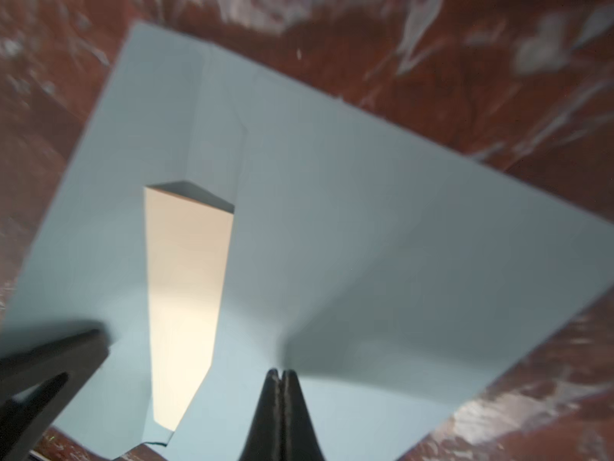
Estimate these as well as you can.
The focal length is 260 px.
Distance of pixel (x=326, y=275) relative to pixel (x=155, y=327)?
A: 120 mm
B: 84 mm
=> B: 84 mm
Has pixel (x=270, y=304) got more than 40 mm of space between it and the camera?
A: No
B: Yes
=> B: Yes
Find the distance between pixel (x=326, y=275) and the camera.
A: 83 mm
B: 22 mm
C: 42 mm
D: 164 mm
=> A: 83 mm
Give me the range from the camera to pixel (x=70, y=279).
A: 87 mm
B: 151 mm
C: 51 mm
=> A: 87 mm
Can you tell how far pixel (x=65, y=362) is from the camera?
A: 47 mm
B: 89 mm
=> B: 89 mm
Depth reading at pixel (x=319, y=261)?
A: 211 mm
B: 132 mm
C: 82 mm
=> C: 82 mm
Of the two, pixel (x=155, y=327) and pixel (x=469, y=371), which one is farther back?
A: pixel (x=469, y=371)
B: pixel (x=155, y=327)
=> B: pixel (x=155, y=327)
